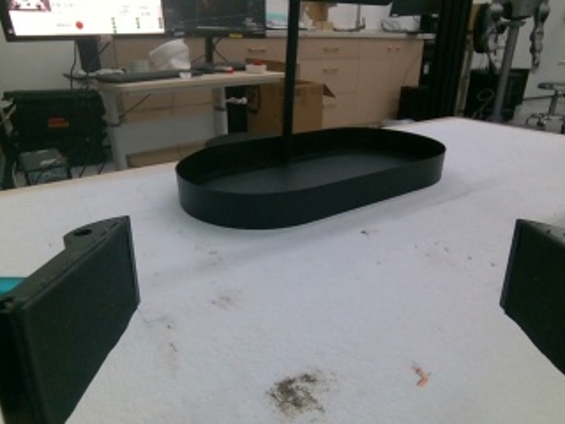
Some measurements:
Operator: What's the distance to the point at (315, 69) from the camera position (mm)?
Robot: about 2690 mm
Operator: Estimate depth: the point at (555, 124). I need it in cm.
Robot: about 347.5 cm
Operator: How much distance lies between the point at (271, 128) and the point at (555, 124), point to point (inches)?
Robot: about 109.7 in
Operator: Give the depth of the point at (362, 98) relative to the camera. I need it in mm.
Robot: about 2996 mm
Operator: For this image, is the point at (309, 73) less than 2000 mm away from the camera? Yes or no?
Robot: no
